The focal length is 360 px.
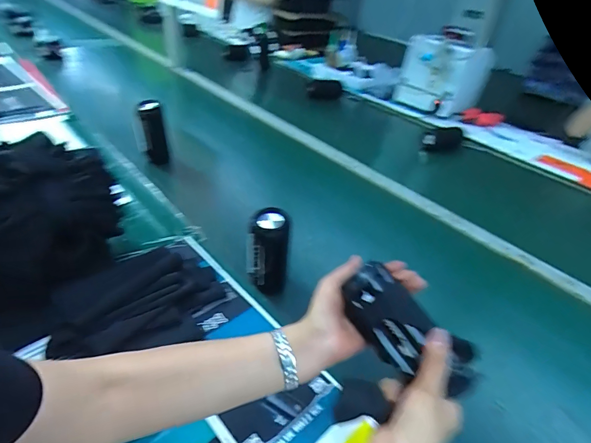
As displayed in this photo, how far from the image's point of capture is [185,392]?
34.9 cm

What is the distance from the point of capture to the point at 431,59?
122.4 cm

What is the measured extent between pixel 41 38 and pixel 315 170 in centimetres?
97.1

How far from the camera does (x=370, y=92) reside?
1429mm

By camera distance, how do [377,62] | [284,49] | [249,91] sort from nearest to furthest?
[377,62] → [284,49] → [249,91]

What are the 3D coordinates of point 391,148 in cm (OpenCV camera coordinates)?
(35.7, -27.0, 135.5)

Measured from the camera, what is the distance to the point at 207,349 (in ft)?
1.238

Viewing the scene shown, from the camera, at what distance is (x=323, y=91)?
1412 millimetres

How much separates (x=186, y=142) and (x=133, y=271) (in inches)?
30.48

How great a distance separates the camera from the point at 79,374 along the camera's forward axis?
0.314 metres

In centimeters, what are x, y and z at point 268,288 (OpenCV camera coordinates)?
(-4.5, 11.1, 60.1)

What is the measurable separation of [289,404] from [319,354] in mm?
119

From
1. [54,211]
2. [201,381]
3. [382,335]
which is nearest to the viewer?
[201,381]

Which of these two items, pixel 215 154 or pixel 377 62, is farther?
pixel 377 62

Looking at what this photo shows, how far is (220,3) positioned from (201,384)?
1155mm

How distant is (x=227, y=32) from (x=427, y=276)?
1401mm

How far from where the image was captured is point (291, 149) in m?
1.063

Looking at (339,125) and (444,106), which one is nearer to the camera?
(444,106)

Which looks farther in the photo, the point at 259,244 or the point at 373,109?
the point at 373,109

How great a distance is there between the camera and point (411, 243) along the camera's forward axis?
88.4cm

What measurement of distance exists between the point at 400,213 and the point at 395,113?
0.622 m

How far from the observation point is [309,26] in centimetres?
207.4

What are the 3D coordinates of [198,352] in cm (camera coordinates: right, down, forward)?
(-10.0, 13.5, 37.3)
